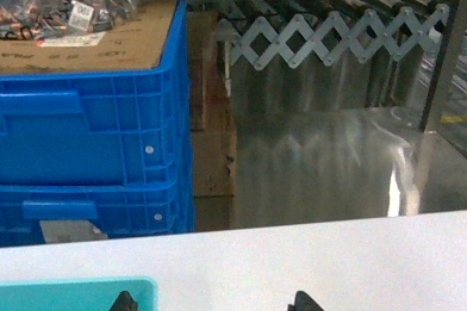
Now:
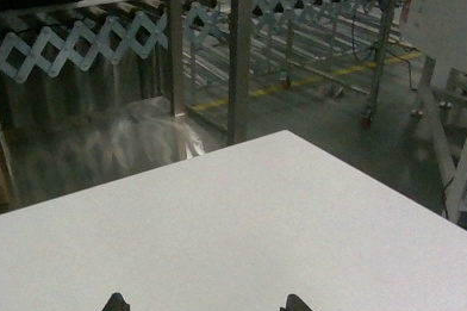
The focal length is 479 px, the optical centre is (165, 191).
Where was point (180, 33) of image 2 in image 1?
[461, 36]
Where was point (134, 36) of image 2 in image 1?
[391, 34]
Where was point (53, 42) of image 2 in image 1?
[301, 31]
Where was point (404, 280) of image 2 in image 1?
out of view
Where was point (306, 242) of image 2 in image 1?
out of view
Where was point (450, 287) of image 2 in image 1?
out of view
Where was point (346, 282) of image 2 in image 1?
out of view
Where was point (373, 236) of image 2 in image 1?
out of view
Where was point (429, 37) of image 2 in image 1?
out of view
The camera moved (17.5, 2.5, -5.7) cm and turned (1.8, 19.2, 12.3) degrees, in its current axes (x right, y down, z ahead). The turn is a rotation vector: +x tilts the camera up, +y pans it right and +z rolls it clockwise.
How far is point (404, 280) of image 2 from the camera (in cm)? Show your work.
In image 1: out of view, so can't triangulate
Depth by eye ~ 54.4 cm
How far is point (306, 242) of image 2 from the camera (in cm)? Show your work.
In image 1: out of view, so can't triangulate
Depth by eye ~ 61.2 cm
